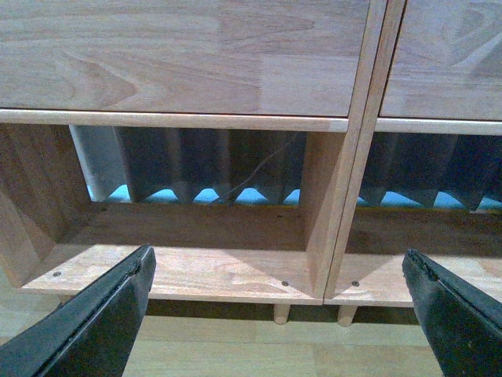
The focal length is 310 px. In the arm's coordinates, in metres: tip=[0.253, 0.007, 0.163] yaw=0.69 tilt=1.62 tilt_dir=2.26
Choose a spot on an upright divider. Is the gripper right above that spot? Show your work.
Upright divider: at (353, 203)
Spot straight below the gripper: below the picture
Gap right in the picture ≈ 0.153 m
Gap up in the picture ≈ 0.328 m
Picture right, in the arm's axes = (cos(yaw), sin(yaw)) = (cos(0.69), sin(0.69)) = (0.771, 0.637)
Picture up, in the arm's axes = (-sin(yaw), cos(yaw)) = (-0.637, 0.771)
Move = gap right × picture right + gap up × picture up = 0.153 × (0.771, 0.637) + 0.328 × (-0.637, 0.771) = (-0.091, 0.350) m
Target = tip + move = (0.253, 0.007) + (-0.091, 0.350) = (0.162, 0.357) m
Length of the move = √((-0.091)² + 0.350²) = 0.362 m
Lined up (within 0.02 m)? 0.362 ≥ 0.02, so no
